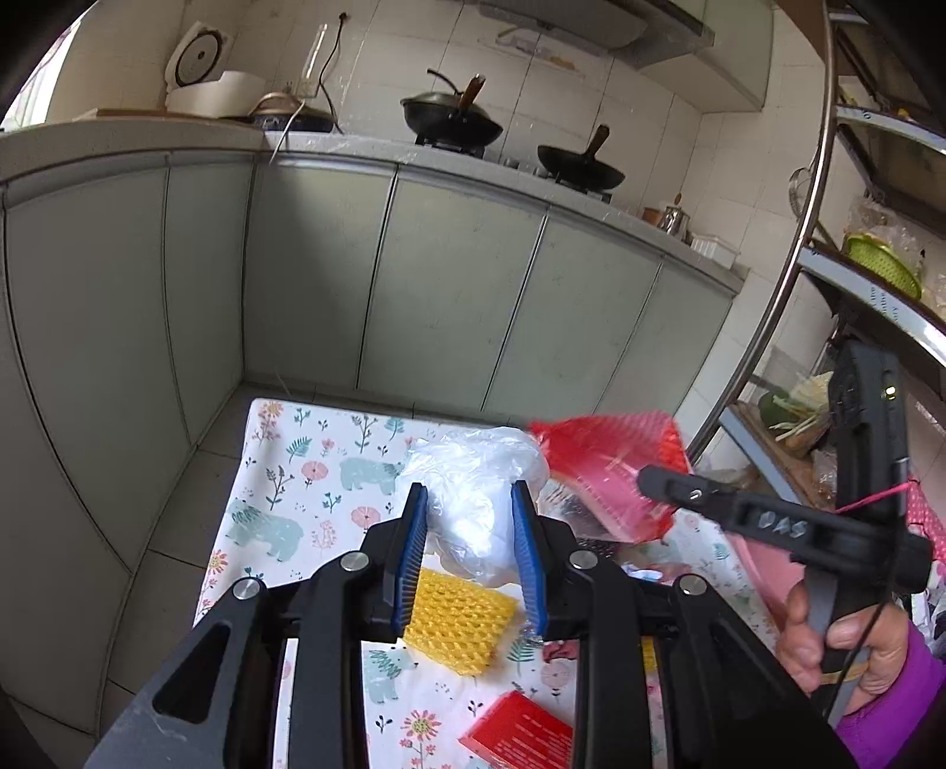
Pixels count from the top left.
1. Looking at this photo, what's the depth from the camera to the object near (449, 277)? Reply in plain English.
The object near (449, 277) is at a depth of 35.8 in.
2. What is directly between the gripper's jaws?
It is a crumpled clear-white plastic bag.
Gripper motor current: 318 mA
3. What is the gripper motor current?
318 mA
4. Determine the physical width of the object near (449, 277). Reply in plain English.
The estimated width of the object near (449, 277) is 14.7 in.
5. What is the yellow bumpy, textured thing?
It looks like a yellow sponge or scrubbing cloth.
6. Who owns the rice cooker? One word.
Unknown
